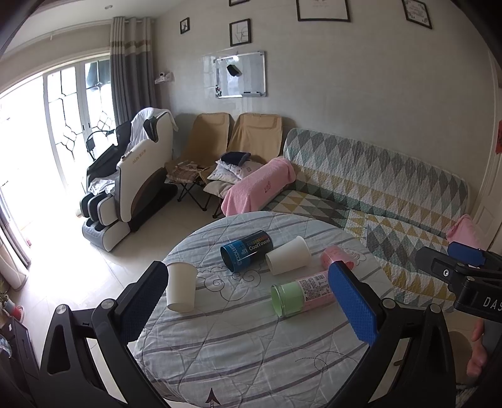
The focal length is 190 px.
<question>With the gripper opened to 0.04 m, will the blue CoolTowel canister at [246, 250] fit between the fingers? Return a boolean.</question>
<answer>False</answer>
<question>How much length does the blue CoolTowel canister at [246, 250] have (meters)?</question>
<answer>0.119 m.</answer>
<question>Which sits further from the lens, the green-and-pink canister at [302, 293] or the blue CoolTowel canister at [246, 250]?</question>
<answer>The blue CoolTowel canister.</answer>
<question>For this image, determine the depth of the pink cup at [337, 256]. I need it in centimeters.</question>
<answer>37.4 cm.</answer>
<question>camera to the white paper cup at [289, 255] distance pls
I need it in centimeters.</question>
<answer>39.4 cm.</answer>
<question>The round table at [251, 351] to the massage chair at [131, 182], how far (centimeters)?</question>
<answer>160.0 cm.</answer>
